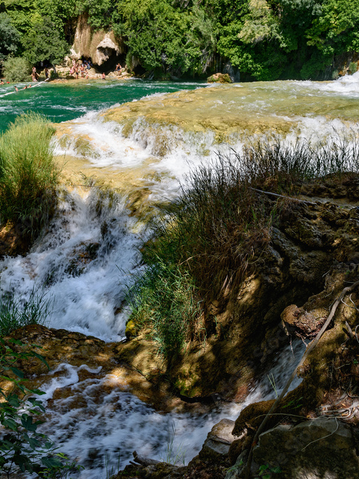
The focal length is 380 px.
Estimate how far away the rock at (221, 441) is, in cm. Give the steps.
Edge pixels: (232, 420), (202, 459)
True span ≈ 28.3 cm
Apparent span = sqrt((232 - 202)^2 + (459 - 420)^2) = 49 px
Depth = focal length * true span / apparent span = 380 * 28.3 / 49 = 219.5 cm
